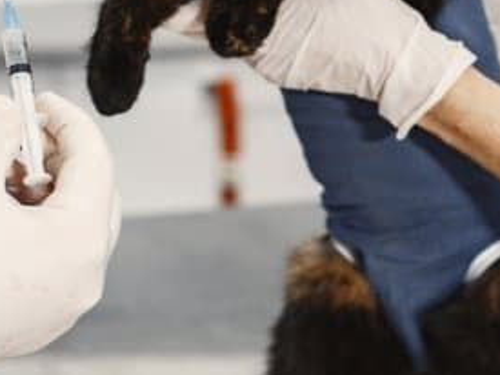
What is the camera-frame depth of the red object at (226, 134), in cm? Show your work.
Edge pixels: (220, 77), (234, 206)
Actual span across the view ≈ 28.4 cm
Span in pixels = √((234 − 220)² + (206 − 77)²) = 130 px
Focal length ≈ 1330 px
Distance = focal length × actual span / span in pixels = 1330 × 28.4 / 130 = 290.6 cm
